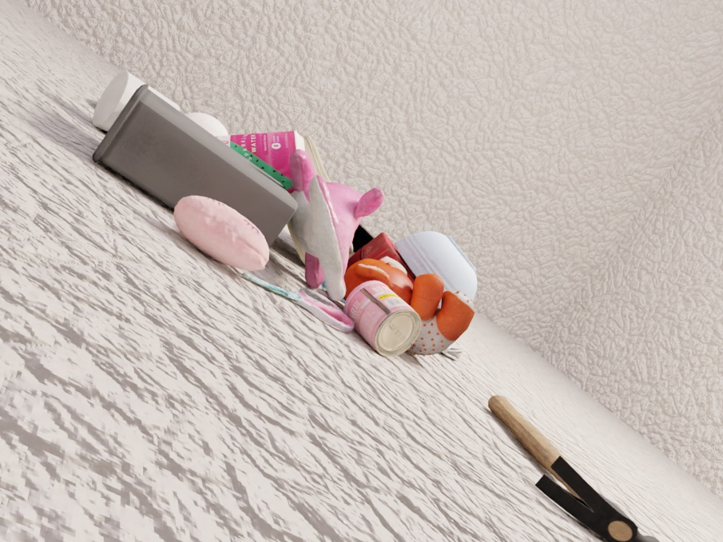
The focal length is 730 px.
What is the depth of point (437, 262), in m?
1.067
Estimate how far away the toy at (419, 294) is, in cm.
99.0
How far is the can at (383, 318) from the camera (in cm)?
88.6
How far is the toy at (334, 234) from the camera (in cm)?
94.8
